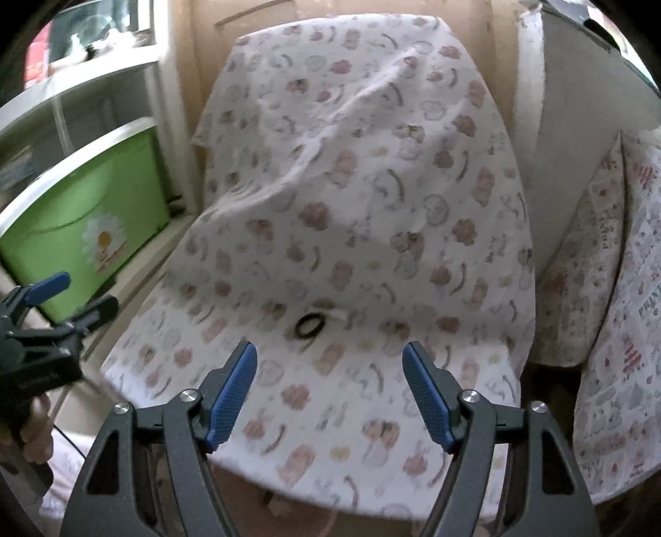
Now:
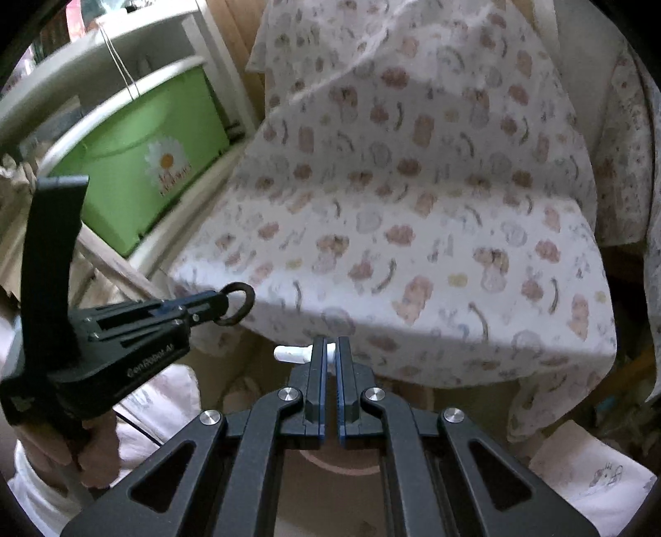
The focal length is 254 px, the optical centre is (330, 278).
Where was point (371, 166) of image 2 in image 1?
[287, 298]
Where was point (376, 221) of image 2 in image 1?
[277, 374]
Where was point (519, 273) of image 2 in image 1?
[406, 447]
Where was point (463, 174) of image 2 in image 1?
[381, 317]
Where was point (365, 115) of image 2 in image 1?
[281, 251]
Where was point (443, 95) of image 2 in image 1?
[368, 242]
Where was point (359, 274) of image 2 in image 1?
[252, 433]
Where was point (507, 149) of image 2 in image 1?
[434, 300]
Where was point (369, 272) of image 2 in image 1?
[260, 432]
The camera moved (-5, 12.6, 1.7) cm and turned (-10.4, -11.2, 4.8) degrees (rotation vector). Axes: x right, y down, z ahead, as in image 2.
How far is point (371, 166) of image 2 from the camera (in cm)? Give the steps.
In image 1: (287, 298)
Lens distortion: too large to triangulate
Depth by eye ≈ 33.9 cm
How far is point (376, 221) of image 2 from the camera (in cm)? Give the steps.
In image 1: (277, 374)
Lens distortion: too large to triangulate
Depth by eye ≈ 28.0 cm
